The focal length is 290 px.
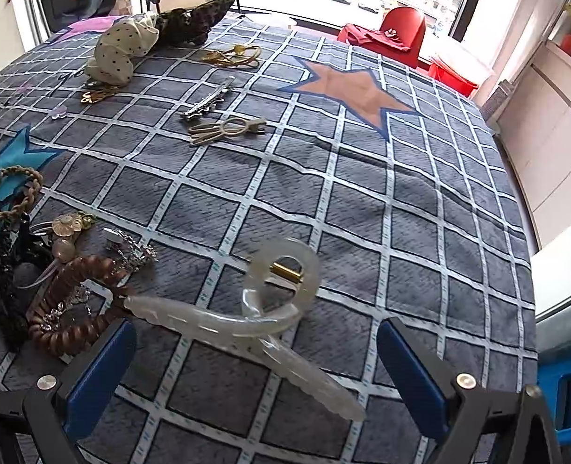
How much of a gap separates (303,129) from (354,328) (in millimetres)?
147

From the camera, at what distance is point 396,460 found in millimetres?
99

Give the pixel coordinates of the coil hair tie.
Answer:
(72, 303)

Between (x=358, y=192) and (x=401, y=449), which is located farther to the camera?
(x=358, y=192)

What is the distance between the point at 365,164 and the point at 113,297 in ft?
0.592

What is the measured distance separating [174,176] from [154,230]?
0.039 metres

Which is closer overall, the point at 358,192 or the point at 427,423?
the point at 427,423

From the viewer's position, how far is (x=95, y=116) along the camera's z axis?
18.7cm

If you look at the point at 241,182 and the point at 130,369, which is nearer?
the point at 130,369

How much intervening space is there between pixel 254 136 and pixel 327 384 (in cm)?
16.2

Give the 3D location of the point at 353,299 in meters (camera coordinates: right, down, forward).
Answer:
(0.035, 0.034, 0.142)

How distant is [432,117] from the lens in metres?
0.275

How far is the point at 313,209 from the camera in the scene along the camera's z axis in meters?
0.167

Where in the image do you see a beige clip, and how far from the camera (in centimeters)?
[226, 128], 19.5 centimeters

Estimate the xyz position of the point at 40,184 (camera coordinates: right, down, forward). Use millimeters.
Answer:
(-167, -35, 143)

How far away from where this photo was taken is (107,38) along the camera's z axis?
0.181m

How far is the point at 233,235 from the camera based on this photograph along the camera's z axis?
14.9cm

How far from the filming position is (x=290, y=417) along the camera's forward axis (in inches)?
4.17

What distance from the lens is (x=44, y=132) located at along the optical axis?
0.558ft

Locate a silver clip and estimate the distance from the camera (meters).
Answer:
(207, 103), 0.203 meters
